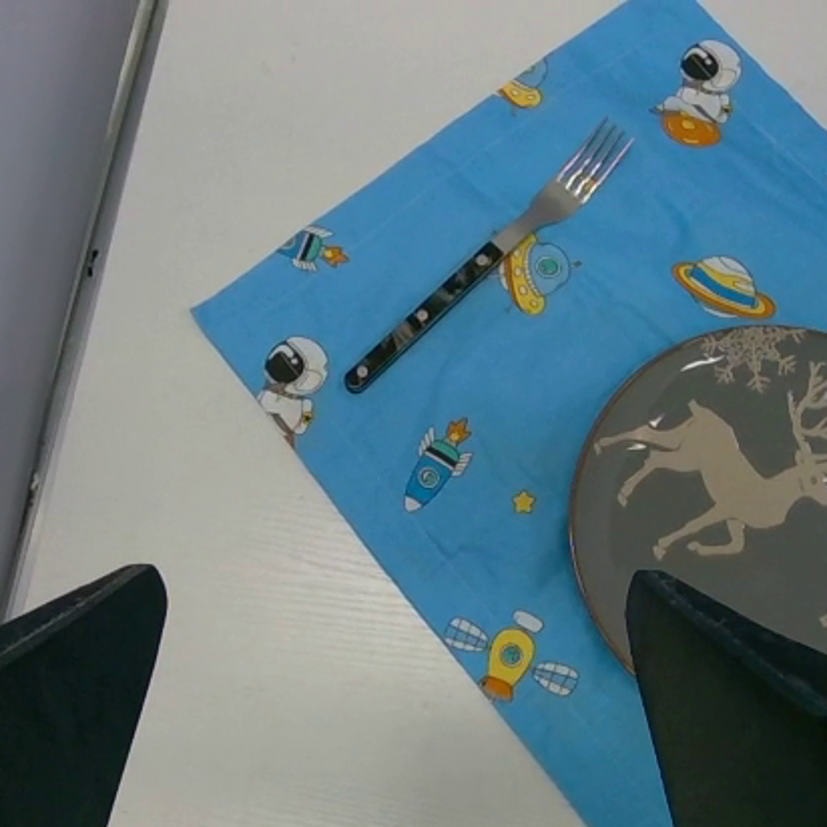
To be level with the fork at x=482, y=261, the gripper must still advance 12 in.
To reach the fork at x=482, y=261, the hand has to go right.
